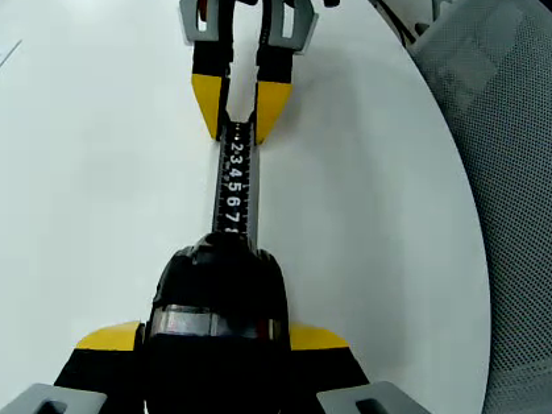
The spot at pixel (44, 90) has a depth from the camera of 8.0 inches.
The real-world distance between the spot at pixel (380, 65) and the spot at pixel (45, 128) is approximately 13.5 inches.
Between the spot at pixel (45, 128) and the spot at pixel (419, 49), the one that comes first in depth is the spot at pixel (45, 128).
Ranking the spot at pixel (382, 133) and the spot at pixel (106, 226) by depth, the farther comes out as the spot at pixel (382, 133).
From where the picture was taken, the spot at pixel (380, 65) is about 10.2 inches away.
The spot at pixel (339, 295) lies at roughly 6.3 inches from the camera.
